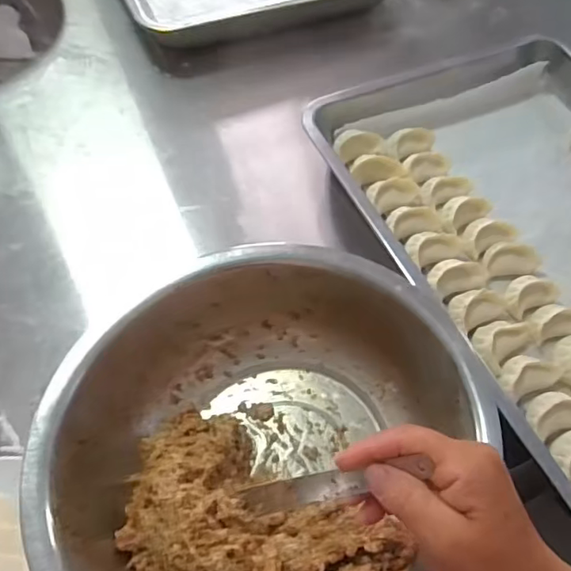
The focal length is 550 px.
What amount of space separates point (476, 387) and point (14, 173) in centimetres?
49.0

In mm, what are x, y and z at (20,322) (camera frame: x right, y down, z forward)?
(-214, 33, 511)

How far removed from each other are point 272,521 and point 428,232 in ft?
0.934

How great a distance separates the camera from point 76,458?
381 mm

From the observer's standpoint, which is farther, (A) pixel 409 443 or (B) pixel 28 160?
(B) pixel 28 160

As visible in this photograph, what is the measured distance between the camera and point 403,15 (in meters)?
0.731

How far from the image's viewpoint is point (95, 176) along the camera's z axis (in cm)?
60.4

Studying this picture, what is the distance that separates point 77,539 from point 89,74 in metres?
0.518

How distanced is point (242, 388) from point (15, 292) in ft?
0.722

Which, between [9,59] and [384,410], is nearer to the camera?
[384,410]

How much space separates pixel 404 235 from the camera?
0.524m

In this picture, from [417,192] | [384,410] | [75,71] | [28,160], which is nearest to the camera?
[384,410]

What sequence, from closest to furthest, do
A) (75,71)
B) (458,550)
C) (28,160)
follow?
(458,550)
(28,160)
(75,71)

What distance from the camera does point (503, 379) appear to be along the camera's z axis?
0.425 meters

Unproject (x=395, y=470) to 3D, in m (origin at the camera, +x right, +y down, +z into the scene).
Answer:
(0.059, 0.096, 0.276)

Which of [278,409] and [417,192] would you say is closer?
[278,409]

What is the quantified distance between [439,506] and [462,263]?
0.277 metres

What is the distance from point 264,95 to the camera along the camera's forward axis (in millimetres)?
708

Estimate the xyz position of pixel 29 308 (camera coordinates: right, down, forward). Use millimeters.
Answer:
(-210, 21, 518)

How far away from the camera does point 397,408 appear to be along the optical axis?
16.83 inches

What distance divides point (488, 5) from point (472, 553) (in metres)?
0.735

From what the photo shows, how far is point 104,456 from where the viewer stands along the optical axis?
0.404 m

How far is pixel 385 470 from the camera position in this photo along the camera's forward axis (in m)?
0.279
